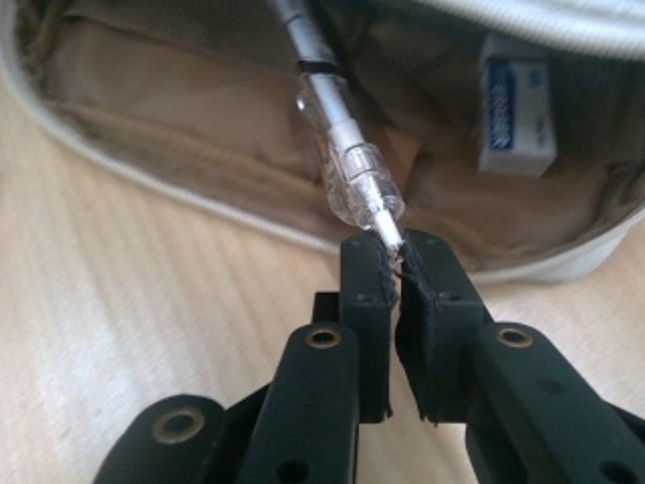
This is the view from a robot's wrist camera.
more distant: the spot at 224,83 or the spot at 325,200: the spot at 224,83
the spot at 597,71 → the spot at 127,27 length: 16cm
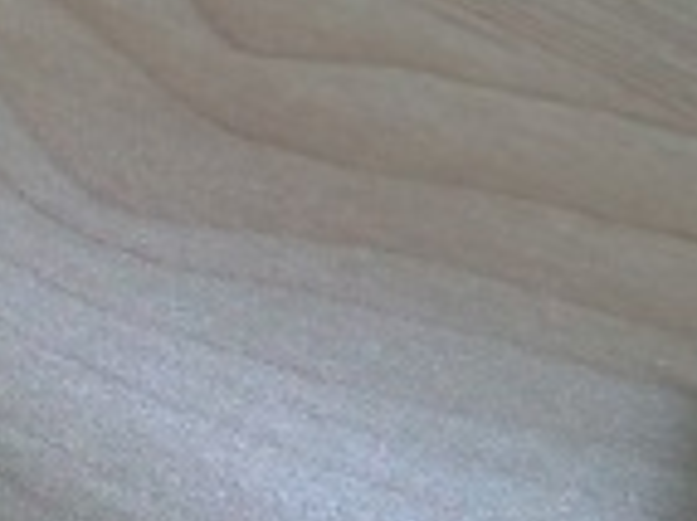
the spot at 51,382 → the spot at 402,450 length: 3cm
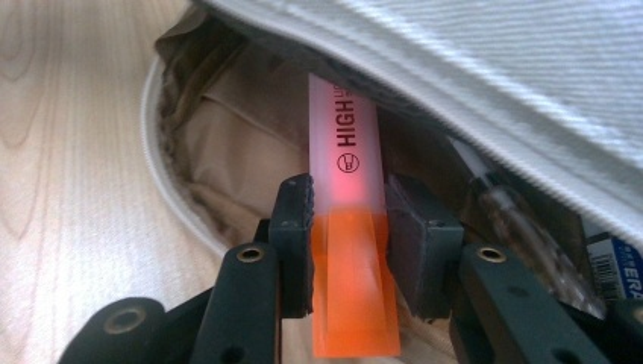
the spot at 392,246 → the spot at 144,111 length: 10cm
